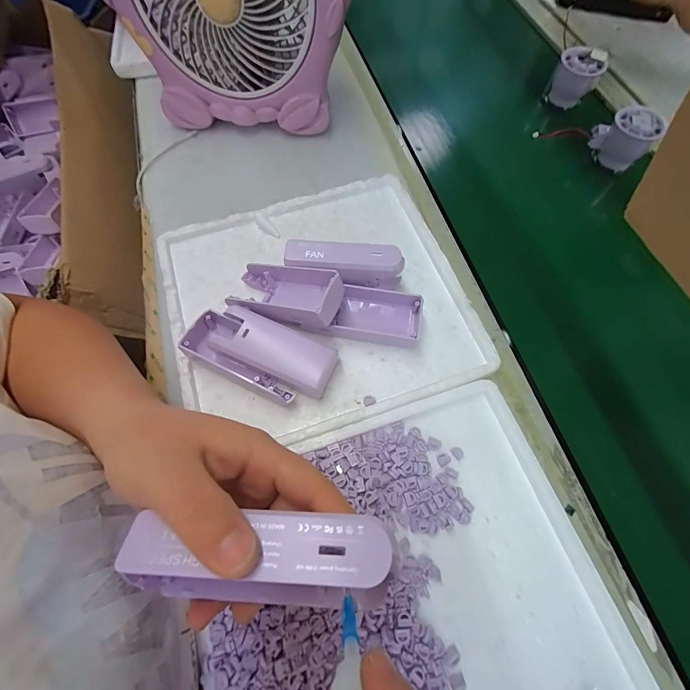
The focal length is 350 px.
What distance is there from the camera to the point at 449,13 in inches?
51.28

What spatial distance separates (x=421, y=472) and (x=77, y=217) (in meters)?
0.495

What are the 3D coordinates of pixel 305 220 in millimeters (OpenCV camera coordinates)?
(-44, -138, 394)

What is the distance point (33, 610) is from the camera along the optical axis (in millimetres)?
153

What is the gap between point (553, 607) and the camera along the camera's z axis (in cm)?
24.9

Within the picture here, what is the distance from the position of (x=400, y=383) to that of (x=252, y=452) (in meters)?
0.175

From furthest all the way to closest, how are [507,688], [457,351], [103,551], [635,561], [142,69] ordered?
[635,561] > [142,69] > [457,351] > [507,688] > [103,551]

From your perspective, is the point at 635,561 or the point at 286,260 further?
the point at 635,561

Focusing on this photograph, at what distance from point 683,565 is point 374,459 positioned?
2.072ft

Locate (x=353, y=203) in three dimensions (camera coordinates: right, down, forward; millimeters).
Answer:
(10, -159, 399)

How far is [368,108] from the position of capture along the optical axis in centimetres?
46.2

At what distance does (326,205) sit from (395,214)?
3.06 inches

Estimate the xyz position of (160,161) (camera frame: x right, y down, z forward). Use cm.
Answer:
(-23.1, -23.1, 44.5)

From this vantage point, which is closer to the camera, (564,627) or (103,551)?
(103,551)

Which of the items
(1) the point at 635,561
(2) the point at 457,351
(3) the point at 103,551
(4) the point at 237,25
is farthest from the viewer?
(1) the point at 635,561

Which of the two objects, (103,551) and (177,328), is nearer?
(103,551)

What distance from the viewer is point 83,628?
0.162 meters

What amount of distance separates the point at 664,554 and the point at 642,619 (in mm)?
458

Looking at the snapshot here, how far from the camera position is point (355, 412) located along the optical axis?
0.298m

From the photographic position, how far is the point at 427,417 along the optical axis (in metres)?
0.302

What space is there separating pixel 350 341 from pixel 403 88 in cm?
191.0

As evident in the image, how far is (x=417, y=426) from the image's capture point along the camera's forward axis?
0.300 meters

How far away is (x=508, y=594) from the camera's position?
0.830ft
